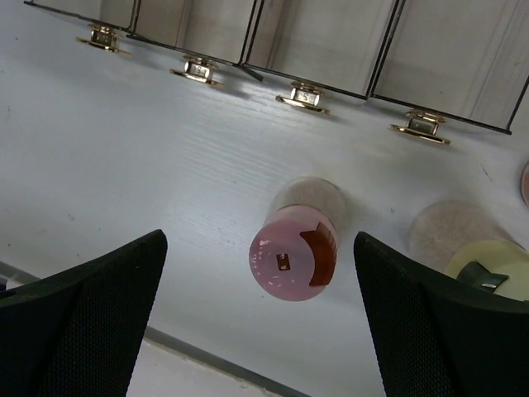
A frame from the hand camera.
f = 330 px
**How far must the fingertips go to be at the pink-capped bottle at (294, 248)? No need to be exact.**
approx 3 centimeters

